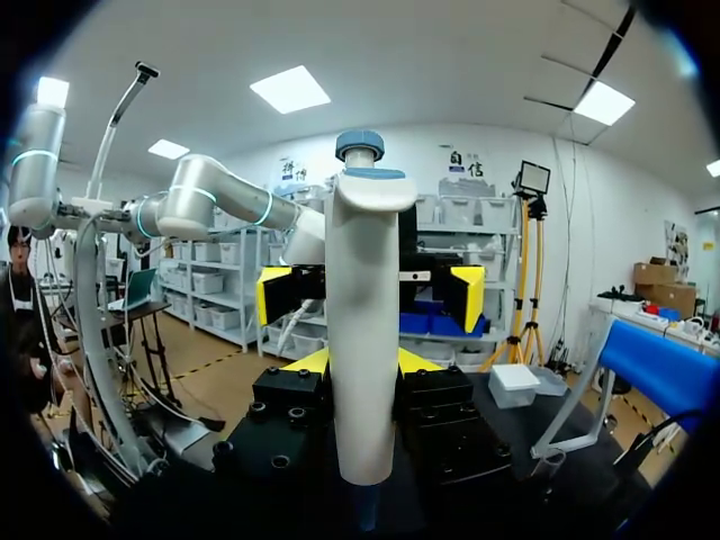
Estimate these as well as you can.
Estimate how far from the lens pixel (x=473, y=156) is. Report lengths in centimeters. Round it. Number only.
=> 213
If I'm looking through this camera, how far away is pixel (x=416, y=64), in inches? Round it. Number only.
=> 54
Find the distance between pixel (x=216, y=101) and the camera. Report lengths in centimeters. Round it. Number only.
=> 168
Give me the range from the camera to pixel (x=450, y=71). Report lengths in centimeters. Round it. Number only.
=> 138
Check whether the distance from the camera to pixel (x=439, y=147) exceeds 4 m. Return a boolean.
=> false
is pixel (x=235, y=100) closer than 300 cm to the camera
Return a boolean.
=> true
